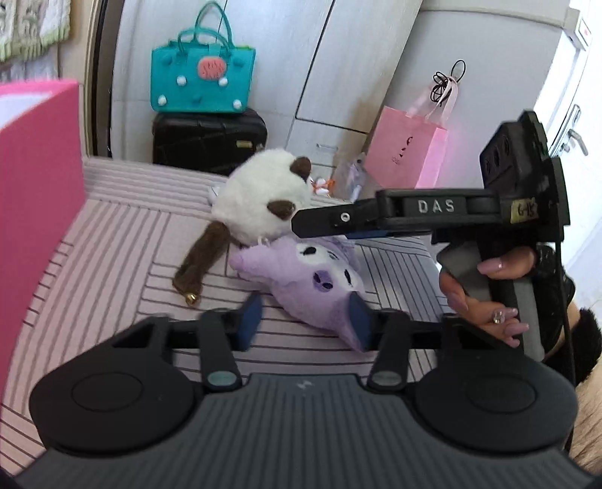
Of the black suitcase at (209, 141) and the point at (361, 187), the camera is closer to the black suitcase at (209, 141).
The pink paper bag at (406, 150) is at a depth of 80.7cm.
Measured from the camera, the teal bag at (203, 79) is 66.1cm away.
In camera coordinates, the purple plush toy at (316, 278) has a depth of 17.5cm.
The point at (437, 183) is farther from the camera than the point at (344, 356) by 58.5cm.
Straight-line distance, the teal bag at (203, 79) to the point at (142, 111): 32.8cm.
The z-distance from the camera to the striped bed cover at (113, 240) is 18.3cm.
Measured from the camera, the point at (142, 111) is 81.0cm away.
